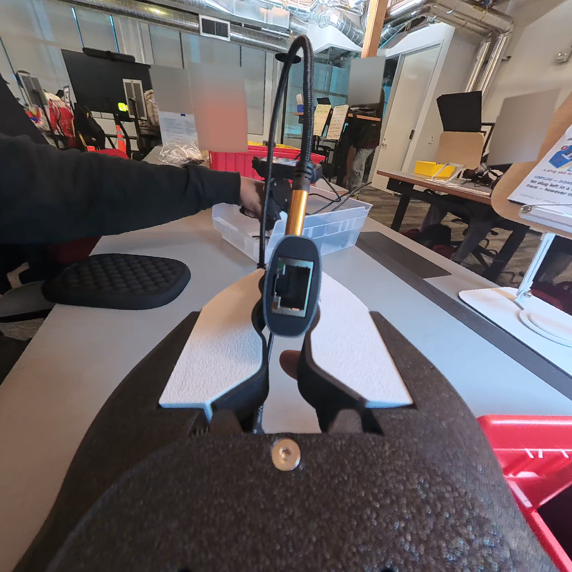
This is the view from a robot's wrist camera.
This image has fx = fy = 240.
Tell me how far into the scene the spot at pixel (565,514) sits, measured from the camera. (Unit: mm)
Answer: Measured from the camera, the spot at pixel (565,514) is 171 mm away.
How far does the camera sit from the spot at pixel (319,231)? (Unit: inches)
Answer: The spot at pixel (319,231) appears at a camera distance of 18.6 in.
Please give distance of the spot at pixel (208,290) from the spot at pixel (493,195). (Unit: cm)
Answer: As the crow flies, the spot at pixel (208,290) to the spot at pixel (493,195) is 49.7 cm.
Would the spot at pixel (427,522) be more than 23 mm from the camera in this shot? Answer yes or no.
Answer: Yes.
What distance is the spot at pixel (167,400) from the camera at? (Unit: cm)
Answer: The spot at pixel (167,400) has a depth from the camera of 6.4 cm.
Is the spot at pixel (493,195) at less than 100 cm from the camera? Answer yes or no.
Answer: Yes.
